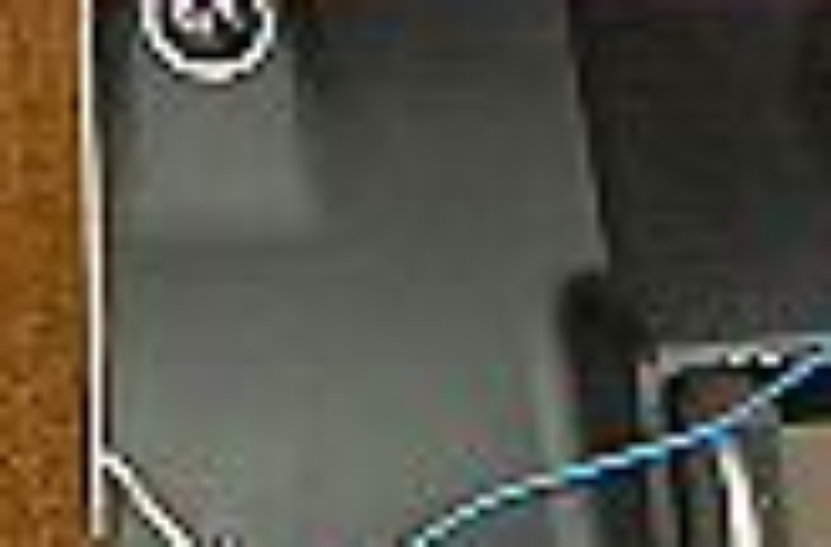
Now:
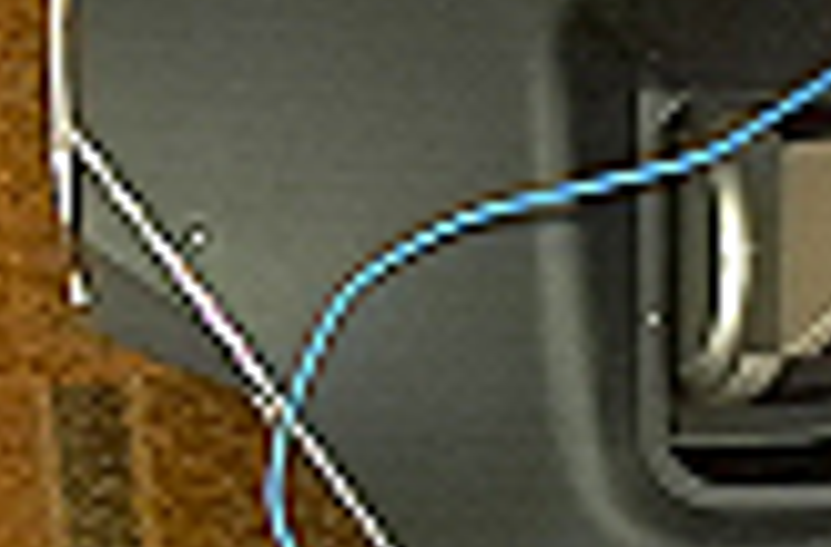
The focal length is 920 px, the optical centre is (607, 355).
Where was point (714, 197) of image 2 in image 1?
[720, 467]
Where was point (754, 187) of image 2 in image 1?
[758, 459]
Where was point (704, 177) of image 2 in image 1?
[709, 449]
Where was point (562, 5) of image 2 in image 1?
[558, 289]
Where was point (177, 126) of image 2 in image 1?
[207, 440]
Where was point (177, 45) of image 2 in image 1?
[206, 365]
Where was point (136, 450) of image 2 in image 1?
out of view
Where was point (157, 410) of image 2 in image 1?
out of view
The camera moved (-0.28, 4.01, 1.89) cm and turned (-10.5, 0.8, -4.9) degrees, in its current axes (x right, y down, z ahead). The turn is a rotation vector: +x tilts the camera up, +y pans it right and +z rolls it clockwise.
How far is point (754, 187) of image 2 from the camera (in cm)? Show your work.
Match in image 1: (758, 459)
Lens distortion: small
With the camera's turn undone = (758, 459) rotated by (10.5, -0.8, 4.9) degrees = (742, 302)
Shift in y = 302 - 187 = 115 px
Pixels from centre = 302 - 355 = -53 px
Depth = (focal length · move down - pixels from centre · move ahead) / shift = (920 · 4.01 - (-53) · 1.89) / 115 = (3689.2 - (-100.17)) / 115 = 3789.37 / 115 = 33.0 cm
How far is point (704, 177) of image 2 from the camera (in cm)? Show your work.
Match in image 1: (709, 449)
Lens distortion: small
With the camera's turn undone = (709, 449) rotated by (10.5, -0.8, 4.9) degrees = (695, 288)
Shift in y = 288 - 177 = 111 px
Pixels from centre = 288 - 355 = -67 px
Depth = (focal length · move down - pixels from centre · move ahead) / shift = (920 · 4.01 - (-67) · 1.89) / 111 = (3689.2 - (-126.63)) / 111 = 3815.83 / 111 = 34.4 cm
